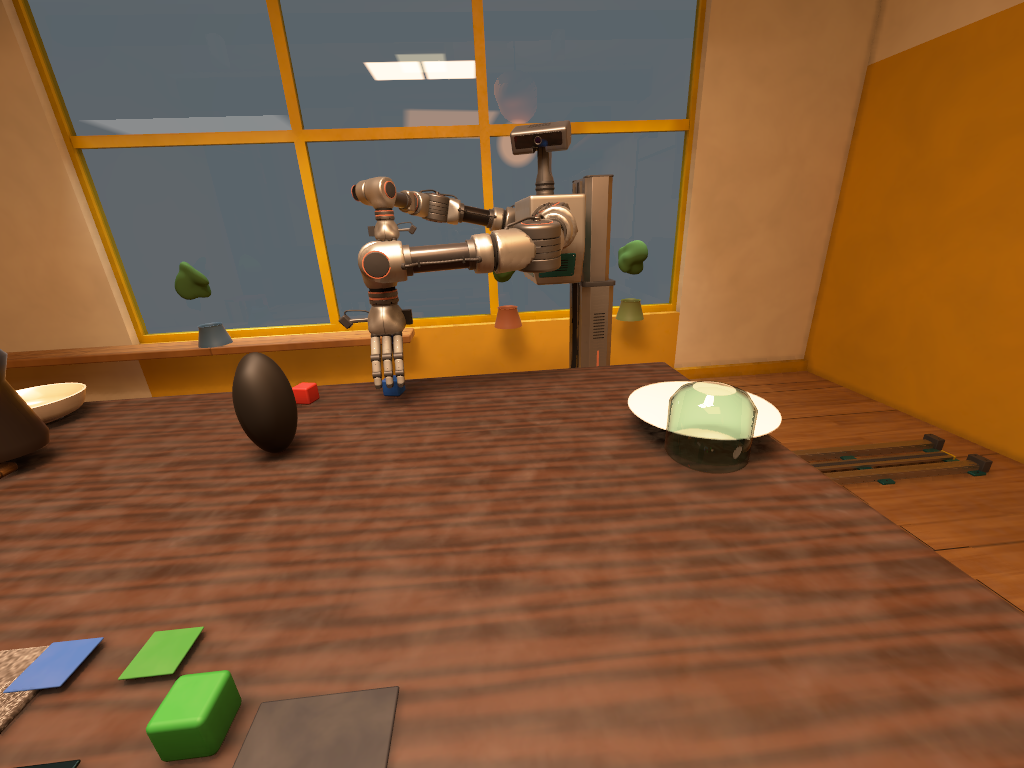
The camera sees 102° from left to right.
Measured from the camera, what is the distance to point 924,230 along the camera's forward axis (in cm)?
227.9

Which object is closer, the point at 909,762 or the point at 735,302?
the point at 909,762

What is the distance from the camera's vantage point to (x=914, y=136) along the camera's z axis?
229.5 cm

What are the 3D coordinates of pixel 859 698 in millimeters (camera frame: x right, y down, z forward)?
(268, 243, 321)

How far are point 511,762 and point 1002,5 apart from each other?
3382mm

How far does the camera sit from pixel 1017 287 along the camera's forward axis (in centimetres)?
190.5

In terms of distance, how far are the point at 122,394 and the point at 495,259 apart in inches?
130.47

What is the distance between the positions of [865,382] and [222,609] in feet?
11.32

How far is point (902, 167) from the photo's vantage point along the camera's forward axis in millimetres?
2370

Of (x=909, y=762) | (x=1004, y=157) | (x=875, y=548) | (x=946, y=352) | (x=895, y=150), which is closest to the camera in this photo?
(x=909, y=762)

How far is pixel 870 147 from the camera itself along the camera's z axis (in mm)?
2550

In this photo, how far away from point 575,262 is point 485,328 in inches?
62.33

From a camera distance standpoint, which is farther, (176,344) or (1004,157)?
(176,344)

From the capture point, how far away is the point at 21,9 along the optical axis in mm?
2144

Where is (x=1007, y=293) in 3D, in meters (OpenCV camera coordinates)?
(2.316, -0.423, 1.942)

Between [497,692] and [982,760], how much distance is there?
33.5cm

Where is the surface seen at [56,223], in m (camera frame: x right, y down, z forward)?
(-2.673, -0.942, 2.439)

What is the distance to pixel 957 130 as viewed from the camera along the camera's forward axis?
2.09m

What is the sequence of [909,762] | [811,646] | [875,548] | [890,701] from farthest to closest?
[875,548] → [811,646] → [890,701] → [909,762]

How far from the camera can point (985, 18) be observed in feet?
6.40

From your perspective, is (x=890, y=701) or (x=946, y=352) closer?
(x=890, y=701)

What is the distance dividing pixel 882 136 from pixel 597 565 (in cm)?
336.2

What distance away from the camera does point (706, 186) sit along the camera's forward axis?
2692mm
